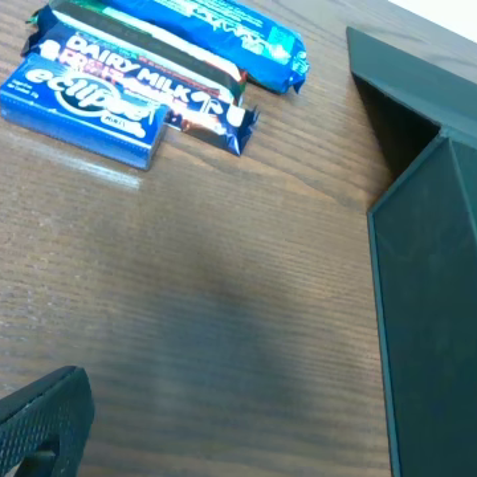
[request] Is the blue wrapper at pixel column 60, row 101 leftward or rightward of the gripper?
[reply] From what I can see, left.
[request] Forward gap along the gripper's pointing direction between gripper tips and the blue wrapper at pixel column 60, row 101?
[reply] 6.2 inches ahead.
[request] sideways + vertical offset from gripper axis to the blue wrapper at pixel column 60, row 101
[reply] Move 4.6 inches left and 1.5 inches up.
